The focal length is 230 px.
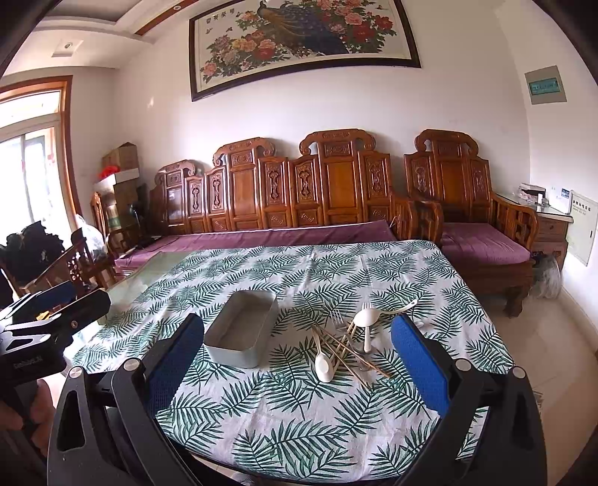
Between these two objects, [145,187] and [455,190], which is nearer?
[455,190]

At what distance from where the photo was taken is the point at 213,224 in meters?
1.74

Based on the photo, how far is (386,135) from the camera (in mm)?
1349

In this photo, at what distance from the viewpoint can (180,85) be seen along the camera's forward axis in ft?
4.76

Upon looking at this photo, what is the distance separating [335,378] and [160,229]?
6.855ft

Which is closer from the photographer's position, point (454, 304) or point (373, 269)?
point (454, 304)

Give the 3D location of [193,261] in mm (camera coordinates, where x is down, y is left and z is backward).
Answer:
(38, 465, -950)

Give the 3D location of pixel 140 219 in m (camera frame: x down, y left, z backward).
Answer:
(-0.287, 1.373, -1.658)

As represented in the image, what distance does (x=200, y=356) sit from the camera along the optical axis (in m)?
0.44

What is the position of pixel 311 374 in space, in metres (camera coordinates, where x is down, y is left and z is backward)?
(0.225, -0.025, -0.384)

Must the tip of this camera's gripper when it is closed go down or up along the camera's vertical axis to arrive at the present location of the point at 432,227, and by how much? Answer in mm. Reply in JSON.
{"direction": "up", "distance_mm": 155}

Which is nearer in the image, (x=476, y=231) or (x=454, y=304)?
(x=454, y=304)

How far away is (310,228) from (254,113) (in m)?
0.96

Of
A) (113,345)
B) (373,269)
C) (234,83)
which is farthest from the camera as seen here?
(234,83)

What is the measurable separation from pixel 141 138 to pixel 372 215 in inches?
89.56

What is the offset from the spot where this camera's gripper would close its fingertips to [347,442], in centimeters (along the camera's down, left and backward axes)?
(24.2, -7.1, -11.6)

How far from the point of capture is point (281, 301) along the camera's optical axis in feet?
2.02

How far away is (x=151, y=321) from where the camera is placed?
563mm

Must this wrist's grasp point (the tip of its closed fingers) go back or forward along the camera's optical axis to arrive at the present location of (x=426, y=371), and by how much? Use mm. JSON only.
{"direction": "back", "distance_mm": 53}

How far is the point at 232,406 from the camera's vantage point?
0.33m

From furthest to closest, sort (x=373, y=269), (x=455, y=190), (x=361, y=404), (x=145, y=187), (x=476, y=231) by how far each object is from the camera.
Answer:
(x=145, y=187) > (x=455, y=190) > (x=476, y=231) > (x=373, y=269) > (x=361, y=404)

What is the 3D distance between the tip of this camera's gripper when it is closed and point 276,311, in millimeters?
429

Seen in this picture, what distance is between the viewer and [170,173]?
1.75 metres

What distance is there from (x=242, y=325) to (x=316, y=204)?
114.8cm

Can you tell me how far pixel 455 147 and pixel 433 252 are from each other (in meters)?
1.05

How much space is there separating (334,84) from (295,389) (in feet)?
5.58

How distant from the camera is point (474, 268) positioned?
2.785 ft
